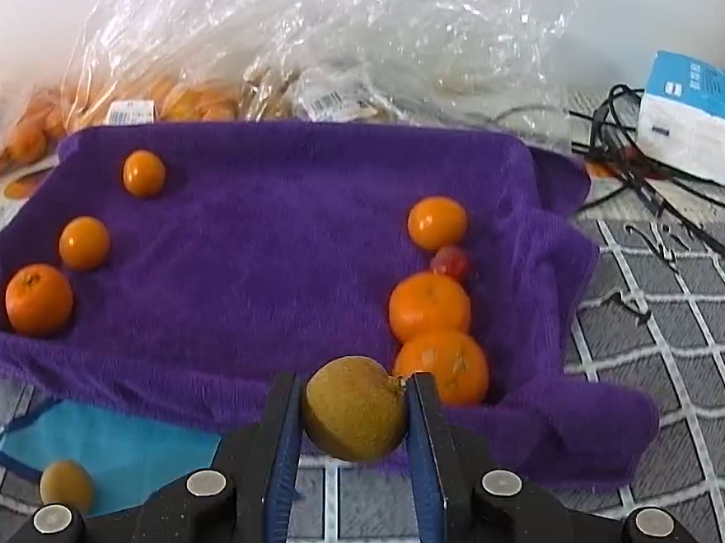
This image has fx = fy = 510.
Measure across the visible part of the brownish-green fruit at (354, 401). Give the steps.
Real span ≈ 2.4 cm
Endpoints: (354, 356), (354, 462)
Apparent span = 462 - 356 = 106 px
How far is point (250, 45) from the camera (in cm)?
40.6
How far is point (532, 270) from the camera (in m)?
0.236
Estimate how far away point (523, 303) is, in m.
0.234
